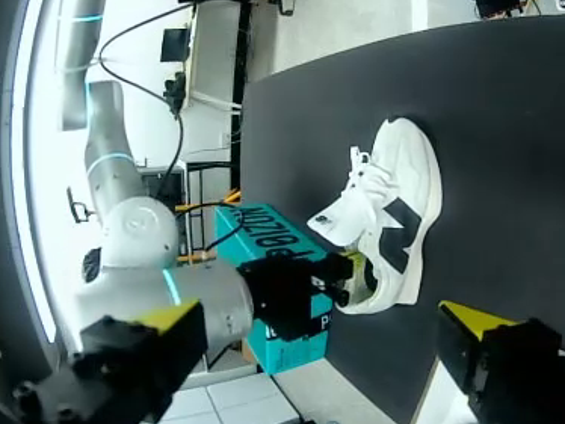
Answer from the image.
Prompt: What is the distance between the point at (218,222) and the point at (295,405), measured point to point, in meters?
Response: Straight line: 2.836 meters.

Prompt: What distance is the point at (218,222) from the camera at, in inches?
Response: 36.6 inches, roughly.

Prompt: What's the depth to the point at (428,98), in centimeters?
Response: The point at (428,98) sits about 39.9 centimeters away.

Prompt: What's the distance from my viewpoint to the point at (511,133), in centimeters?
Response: Depth: 29.1 centimeters.

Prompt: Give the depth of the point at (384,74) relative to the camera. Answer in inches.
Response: It's 18.7 inches away.

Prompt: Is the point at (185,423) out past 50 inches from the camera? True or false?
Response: true

